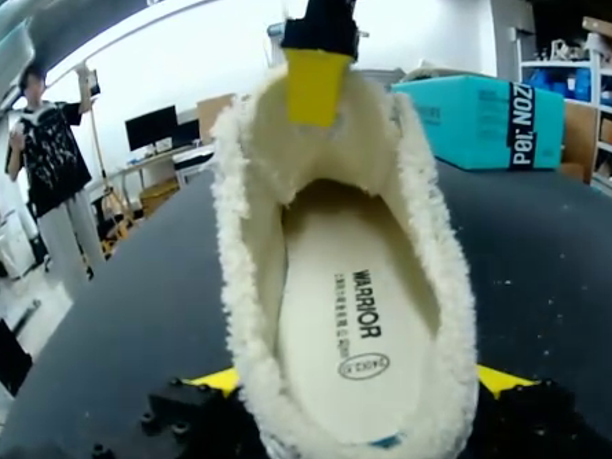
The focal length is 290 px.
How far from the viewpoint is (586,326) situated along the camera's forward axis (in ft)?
0.299

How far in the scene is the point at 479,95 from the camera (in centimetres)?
32.0

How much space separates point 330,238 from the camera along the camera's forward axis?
0.151 meters

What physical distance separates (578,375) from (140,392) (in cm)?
21.1

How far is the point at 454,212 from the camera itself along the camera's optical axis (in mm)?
244

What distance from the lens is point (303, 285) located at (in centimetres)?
12.8

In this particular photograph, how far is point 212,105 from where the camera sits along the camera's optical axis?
1650 mm

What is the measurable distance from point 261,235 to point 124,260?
241mm

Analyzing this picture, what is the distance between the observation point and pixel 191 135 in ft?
9.453

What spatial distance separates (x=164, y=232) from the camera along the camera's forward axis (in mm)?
321

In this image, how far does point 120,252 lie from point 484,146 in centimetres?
50.8

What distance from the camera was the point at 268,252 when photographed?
12.4 cm

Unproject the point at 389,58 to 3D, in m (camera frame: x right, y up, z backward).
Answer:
(0.883, 2.058, -2.885)

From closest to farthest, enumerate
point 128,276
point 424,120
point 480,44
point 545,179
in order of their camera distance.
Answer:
point 128,276
point 545,179
point 424,120
point 480,44

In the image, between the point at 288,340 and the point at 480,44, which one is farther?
the point at 480,44

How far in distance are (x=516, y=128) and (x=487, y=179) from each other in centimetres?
11.5

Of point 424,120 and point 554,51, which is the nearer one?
point 424,120

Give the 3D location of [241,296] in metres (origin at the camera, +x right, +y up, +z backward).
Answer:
(-0.019, -0.019, -0.082)

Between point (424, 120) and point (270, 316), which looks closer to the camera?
point (270, 316)

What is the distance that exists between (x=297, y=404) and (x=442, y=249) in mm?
63

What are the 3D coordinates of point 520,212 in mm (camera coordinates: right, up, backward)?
(208, 22, -227)

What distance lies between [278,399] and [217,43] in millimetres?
3569

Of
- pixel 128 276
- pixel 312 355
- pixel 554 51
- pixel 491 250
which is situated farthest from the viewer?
pixel 554 51
